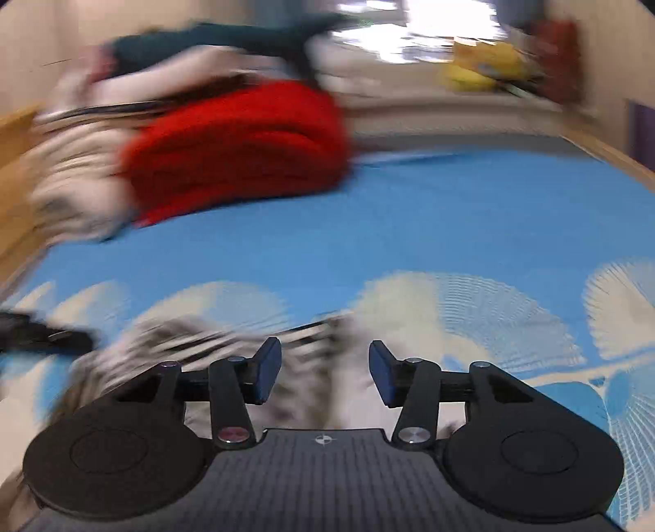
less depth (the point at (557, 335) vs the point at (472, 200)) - the point at (557, 335)
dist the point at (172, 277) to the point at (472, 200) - 21 in
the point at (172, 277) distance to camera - 18 in
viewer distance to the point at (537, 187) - 19 in
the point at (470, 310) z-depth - 11 in
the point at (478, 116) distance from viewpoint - 35 in
